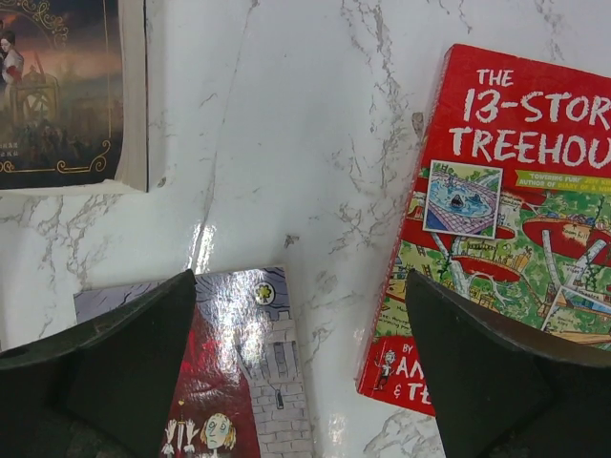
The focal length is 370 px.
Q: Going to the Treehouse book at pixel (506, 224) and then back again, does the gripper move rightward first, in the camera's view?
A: Yes
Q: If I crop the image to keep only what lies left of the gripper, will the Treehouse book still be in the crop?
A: No
